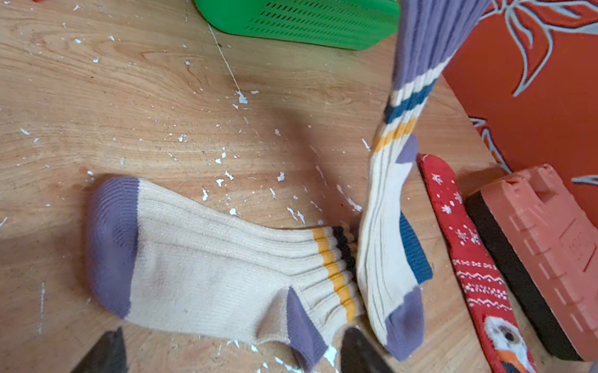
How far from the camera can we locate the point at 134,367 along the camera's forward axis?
0.170 metres

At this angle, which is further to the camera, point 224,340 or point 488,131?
point 488,131

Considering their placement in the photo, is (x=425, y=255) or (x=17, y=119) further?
(x=425, y=255)

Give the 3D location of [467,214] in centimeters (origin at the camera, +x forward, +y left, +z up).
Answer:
(49.8, -20.4, -3.0)

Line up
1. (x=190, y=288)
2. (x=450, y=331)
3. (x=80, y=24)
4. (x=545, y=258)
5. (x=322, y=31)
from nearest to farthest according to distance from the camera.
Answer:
(x=190, y=288)
(x=80, y=24)
(x=450, y=331)
(x=322, y=31)
(x=545, y=258)

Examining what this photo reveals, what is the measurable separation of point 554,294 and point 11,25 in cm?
56.6

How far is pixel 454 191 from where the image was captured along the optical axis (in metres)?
0.502

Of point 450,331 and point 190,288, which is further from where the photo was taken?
point 450,331

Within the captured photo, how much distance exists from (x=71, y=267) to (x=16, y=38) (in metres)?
0.144

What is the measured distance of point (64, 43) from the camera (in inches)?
8.11

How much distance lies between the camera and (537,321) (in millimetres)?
476

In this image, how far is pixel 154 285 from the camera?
7.09 inches

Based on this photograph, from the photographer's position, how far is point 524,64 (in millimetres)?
715

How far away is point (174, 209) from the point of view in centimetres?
21.0

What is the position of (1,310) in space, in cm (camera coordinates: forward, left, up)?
(13.8, 13.3, -5.3)

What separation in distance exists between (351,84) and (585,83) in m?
0.443

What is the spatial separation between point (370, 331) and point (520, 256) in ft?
0.859

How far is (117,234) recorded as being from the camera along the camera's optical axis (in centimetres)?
17.9

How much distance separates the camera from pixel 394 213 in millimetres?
299

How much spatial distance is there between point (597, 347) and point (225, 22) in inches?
19.19

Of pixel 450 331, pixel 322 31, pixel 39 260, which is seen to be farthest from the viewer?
pixel 322 31

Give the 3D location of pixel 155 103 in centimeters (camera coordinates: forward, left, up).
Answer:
(24.1, 10.7, 5.8)

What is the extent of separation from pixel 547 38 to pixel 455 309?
21.31 inches
